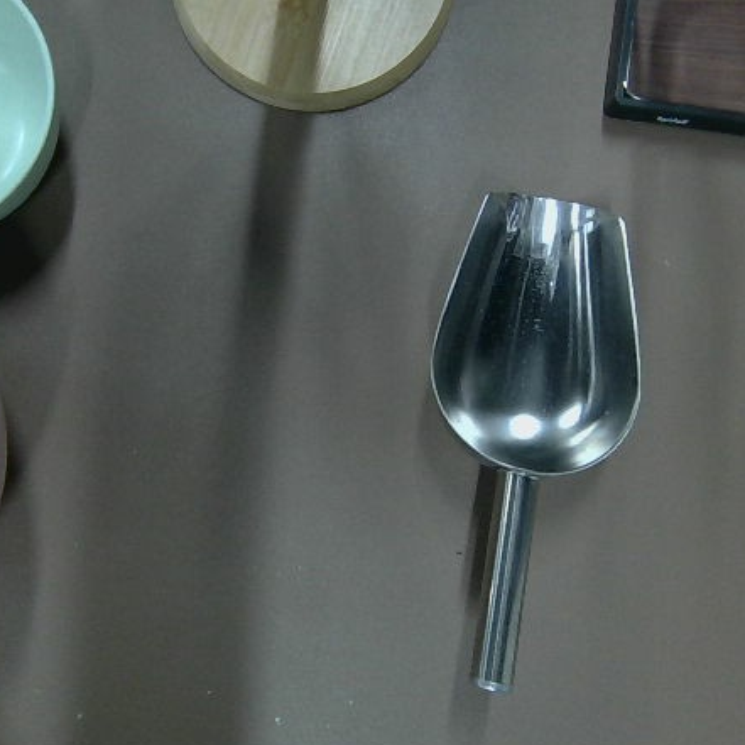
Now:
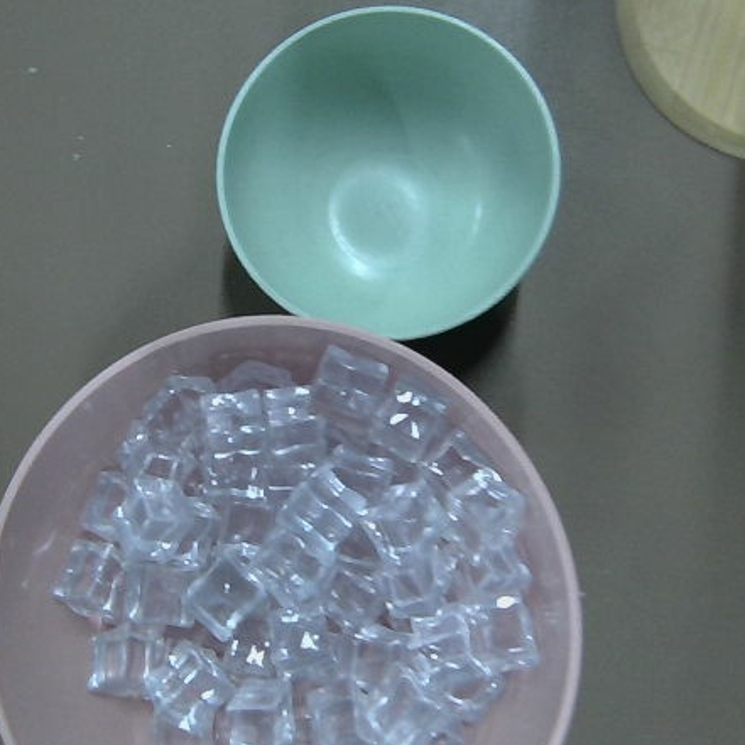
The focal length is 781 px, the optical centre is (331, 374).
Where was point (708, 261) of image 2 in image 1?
[234, 189]
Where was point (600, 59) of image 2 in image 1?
[156, 14]
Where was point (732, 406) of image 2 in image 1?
[246, 312]
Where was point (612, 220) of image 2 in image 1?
[157, 152]
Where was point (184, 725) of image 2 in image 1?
out of view
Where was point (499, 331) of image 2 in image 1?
[55, 245]
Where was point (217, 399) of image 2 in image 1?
out of view
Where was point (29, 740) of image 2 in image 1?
out of view
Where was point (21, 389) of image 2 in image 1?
out of view
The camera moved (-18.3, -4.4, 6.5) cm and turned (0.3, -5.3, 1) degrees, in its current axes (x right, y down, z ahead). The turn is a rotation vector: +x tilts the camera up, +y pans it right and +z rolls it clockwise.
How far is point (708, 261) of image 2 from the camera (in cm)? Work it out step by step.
Match in image 1: (234, 189)
Lens distortion: small
Corrected for the turn = (234, 189) rotated by (-0.3, 5.3, -1) degrees = (304, 196)
Parallax in x = 304 - 708 = -404 px
Pixels from centre = 304 - 331 = -27 px
Depth = (focal length * move right - pixels from centre * move ahead) / parallax = (781 * (-18.3) - (-27) * 6.5) / (-404) = (-14292.3 - (-175.5)) / (-404) = -14116.8 / (-404) = 34.9 cm
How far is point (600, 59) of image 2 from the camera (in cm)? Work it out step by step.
Match in image 1: (156, 14)
Lens distortion: small
Corrected for the turn = (156, 14) rotated by (-0.3, 5.3, -1) degrees = (225, 27)
Parallax in x = 225 - 600 = -375 px
Pixels from centre = 225 - 331 = -106 px
Depth = (focal length * move right - pixels from centre * move ahead) / parallax = (781 * (-18.3) - (-106) * 6.5) / (-375) = (-14292.3 - (-689)) / (-375) = -13603.3 / (-375) = 36.3 cm
